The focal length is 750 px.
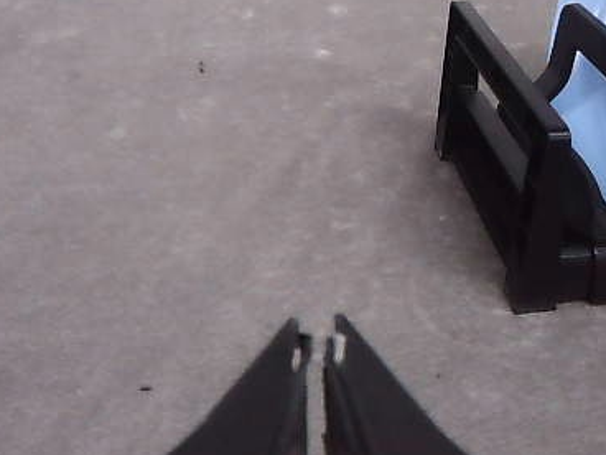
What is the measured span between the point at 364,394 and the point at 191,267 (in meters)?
0.219

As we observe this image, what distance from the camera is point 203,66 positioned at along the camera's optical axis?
0.457 m

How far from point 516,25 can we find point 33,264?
1.143ft

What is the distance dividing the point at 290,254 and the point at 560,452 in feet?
0.423

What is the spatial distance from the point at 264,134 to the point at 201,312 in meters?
0.133

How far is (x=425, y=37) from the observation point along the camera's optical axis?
48.7cm

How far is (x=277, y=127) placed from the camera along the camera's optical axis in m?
0.398

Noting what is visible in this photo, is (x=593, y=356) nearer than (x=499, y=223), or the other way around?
(x=593, y=356)

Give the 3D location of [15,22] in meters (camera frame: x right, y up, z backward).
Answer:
(-0.202, 0.144, -0.520)

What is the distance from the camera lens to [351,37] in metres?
0.490

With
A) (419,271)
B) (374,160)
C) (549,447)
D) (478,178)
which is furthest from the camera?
(374,160)

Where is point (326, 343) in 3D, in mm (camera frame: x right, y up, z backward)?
(4, -17, -115)

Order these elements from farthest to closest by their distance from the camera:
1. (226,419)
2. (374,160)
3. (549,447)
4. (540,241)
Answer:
(374,160) > (540,241) > (549,447) > (226,419)

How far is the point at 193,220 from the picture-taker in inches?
13.26

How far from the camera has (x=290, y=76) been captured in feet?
1.459

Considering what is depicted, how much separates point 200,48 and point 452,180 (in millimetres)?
208

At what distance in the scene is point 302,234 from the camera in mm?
327

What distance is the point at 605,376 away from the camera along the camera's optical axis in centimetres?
26.2

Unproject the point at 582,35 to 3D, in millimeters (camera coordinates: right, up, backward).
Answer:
(121, 83, -317)

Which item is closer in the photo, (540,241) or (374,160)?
(540,241)

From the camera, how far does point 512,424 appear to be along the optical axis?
9.74 inches

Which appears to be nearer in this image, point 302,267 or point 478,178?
point 302,267

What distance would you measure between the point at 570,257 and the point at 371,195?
10.0 cm
